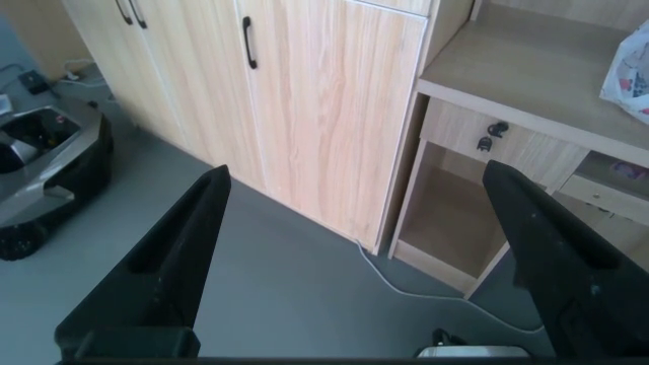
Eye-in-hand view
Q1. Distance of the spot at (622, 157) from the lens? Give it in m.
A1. ~0.501 meters.

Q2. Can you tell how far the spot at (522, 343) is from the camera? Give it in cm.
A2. ~90.0 centimeters.

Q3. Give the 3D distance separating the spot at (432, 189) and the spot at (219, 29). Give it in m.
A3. ~0.753 meters.

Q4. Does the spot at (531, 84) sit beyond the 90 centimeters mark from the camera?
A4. No.

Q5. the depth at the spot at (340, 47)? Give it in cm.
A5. ~62.3 centimeters.

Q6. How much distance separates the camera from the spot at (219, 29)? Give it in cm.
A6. ~74.1 centimeters.

